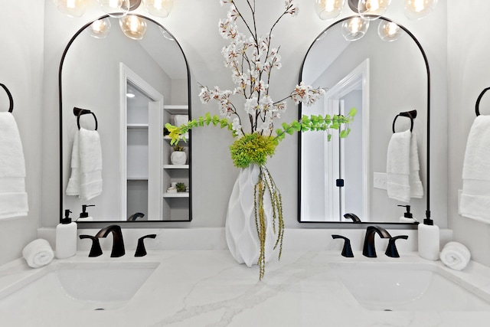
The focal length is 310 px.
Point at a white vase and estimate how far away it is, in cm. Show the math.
Pixel: (246, 220)
Endpoints: (245, 168), (249, 266)
Span in the image = sqrt((249 - 245)**2 + (266 - 168)**2) = 98 px
Actual span ~ 40.1 cm
Distance from the camera = focal length * actual span / span in the image = 310 * 40.1 / 98 = 126.8 cm
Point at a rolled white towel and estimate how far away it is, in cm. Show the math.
Pixel: (37, 253)
Endpoints: (24, 257), (52, 249)
Span in the image = sqrt((52 - 24)**2 + (257 - 249)**2) = 29 px
Actual span ~ 12.2 cm
Distance from the camera = focal length * actual span / span in the image = 310 * 12.2 / 29 = 130.4 cm
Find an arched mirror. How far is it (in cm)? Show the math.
Pixel: (123, 125)
Endpoints: (117, 18), (128, 222)
Span in the image = sqrt((128 - 117)**2 + (222 - 18)**2) = 204 px
Actual span ~ 94.8 cm
Distance from the camera = focal length * actual span / span in the image = 310 * 94.8 / 204 = 144.1 cm
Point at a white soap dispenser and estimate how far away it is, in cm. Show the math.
Pixel: (66, 237)
Endpoints: (64, 258), (67, 209)
Span in the image = sqrt((67 - 64)**2 + (258 - 209)**2) = 49 px
Actual span ~ 21.3 cm
Distance from the camera = focal length * actual span / span in the image = 310 * 21.3 / 49 = 134.8 cm
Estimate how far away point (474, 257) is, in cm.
132.9
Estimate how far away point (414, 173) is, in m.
1.46
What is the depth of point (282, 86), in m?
1.49
